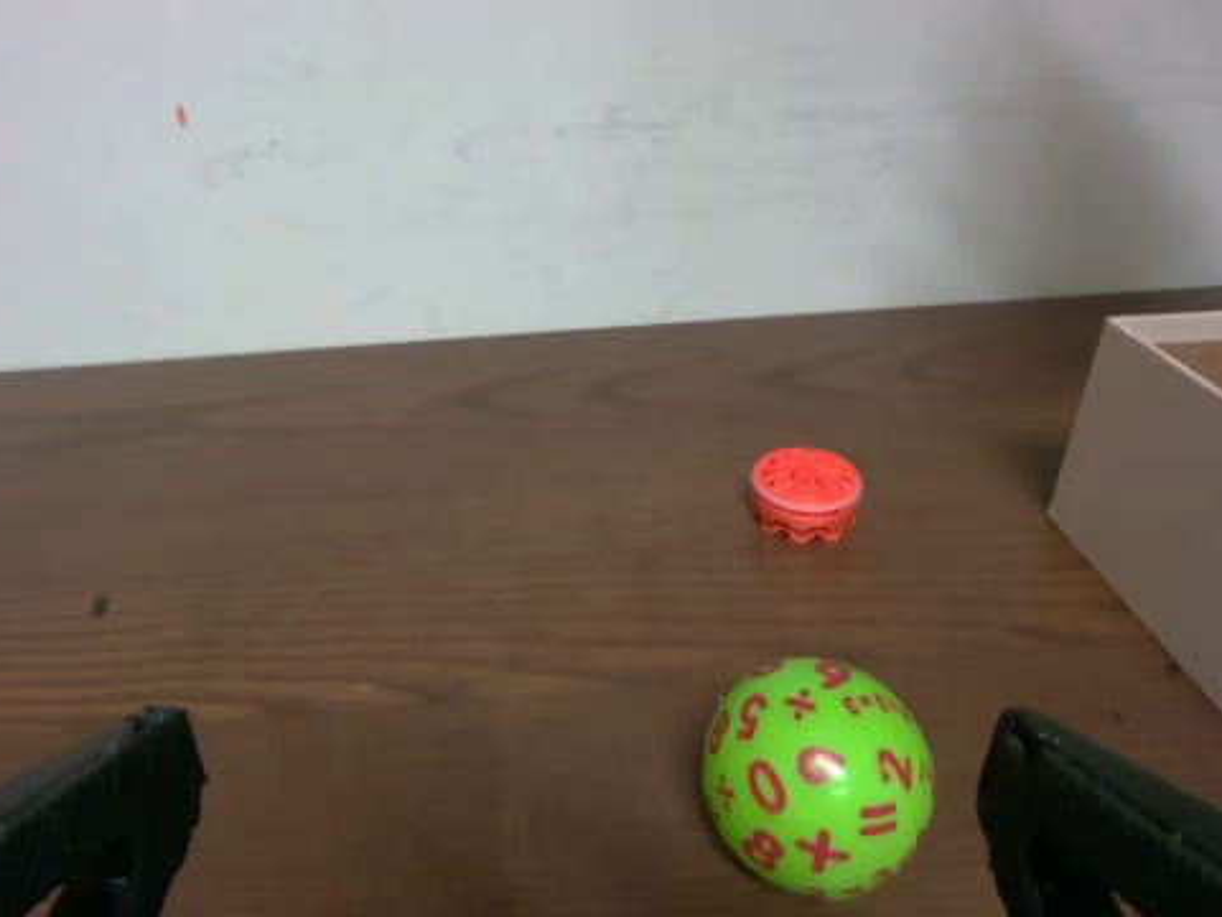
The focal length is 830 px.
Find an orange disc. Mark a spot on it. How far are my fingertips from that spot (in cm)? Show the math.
Where the fingertips would meet: at (569, 753), depth ≈ 9.5 cm
Orange disc: at (805, 480), depth ≈ 39.1 cm
Forward = object depth - fingertip depth = 39.1 - 9.5 = 29.6 cm
Right of the fingertips ≈ 10.8 cm
Down from the fingertips ≈ -2.4 cm
Straight-line distance = sqrt(forward^2 + right^2 + down^2) = sqrt(29.6^2 + 10.8^2 + (-2.4)^2) = 31.6 cm
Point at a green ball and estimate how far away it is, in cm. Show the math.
Location: (815, 742)
Edge pixels: (706, 761), (933, 792)
Size in pixels = sqrt((933 - 706)^2 + (792 - 761)^2) = 229 px
Actual size ≈ 6.1 cm
Distance from the camera = focal length * actual size / size in pixels = 830 * 6.1 / 229 = 22.1 cm
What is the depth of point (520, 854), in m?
0.26
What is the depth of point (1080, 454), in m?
0.37
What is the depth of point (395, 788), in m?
0.28
